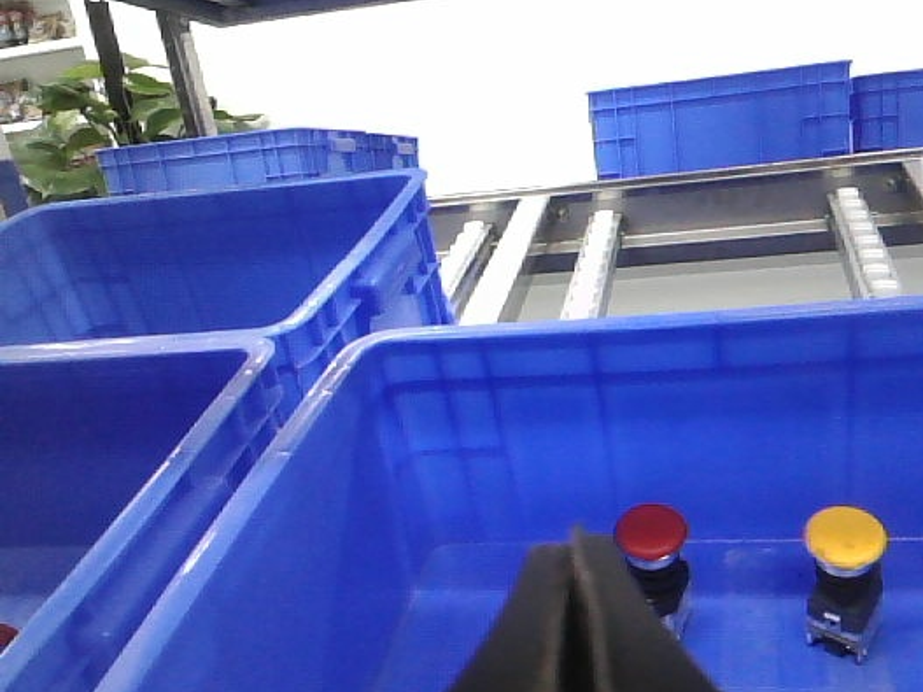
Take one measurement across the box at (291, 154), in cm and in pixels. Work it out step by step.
Real span: about 67.3 cm
Opposite edges: (104, 173), (416, 142)
Span in pixels = sqrt((416 - 104)^2 + (173 - 142)^2) = 314 px
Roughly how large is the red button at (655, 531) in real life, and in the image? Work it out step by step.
Real span: about 3.8 cm
Opposite edges: (615, 531), (687, 531)
Span in pixels = 687 - 615 = 72 px
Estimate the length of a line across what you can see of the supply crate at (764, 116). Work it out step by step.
Real span: about 41.6 cm
Opposite edges: (595, 137), (848, 106)
Span in pixels = sqrt((848 - 595)^2 + (137 - 106)^2) = 255 px
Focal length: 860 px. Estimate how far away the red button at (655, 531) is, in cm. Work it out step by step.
Distance from the camera = focal length * real span / span in pixels = 860 * 3.8 / 72 = 45.4 cm
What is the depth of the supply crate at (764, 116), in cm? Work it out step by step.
Distance from the camera = focal length * real span / span in pixels = 860 * 41.6 / 255 = 140.3 cm
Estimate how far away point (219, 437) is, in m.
0.452
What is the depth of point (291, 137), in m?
1.571
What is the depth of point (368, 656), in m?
0.481
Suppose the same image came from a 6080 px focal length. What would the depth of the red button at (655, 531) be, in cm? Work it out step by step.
Distance from the camera = focal length * real span / span in pixels = 6080 * 3.8 / 72 = 320.9 cm
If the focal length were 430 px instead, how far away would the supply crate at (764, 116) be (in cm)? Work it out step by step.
Distance from the camera = focal length * real span / span in pixels = 430 * 41.6 / 255 = 70.1 cm
